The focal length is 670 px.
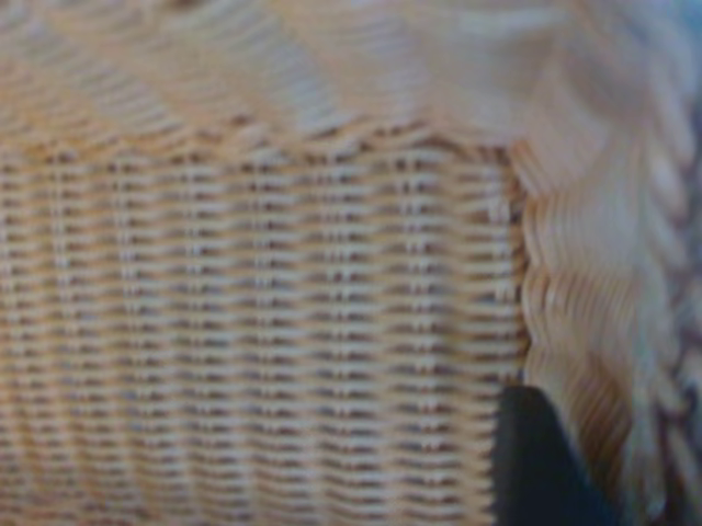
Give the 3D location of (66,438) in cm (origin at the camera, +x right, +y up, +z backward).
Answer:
(-10.0, -6.1, -24.1)

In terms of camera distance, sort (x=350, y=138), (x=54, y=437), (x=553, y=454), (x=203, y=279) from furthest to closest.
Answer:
1. (x=54, y=437)
2. (x=203, y=279)
3. (x=350, y=138)
4. (x=553, y=454)

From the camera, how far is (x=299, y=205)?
19.1 centimetres

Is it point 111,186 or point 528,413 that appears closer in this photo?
point 528,413

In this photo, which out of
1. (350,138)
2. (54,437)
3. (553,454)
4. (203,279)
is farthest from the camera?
(54,437)

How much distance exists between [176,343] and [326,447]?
0.193 ft

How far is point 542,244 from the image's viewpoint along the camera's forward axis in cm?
16.2

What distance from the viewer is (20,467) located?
252 millimetres

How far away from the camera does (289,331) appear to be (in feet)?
0.66

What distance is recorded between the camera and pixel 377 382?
7.75 inches

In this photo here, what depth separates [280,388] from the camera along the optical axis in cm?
20.8

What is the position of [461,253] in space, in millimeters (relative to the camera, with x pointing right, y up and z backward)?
(31, 4, -179)

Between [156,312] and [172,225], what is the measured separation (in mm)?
31

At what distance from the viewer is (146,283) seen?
0.21m

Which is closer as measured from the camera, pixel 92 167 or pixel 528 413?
pixel 528 413

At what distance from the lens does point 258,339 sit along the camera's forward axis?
0.21 m

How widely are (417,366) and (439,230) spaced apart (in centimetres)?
4.0

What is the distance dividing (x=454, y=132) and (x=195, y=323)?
4.03 inches

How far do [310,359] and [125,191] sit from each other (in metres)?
0.08

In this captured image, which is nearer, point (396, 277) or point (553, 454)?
point (553, 454)

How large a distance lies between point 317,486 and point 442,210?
0.10 m

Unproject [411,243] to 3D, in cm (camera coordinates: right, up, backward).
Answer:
(1.8, 0.7, -18.3)

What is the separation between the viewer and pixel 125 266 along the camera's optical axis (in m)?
0.21
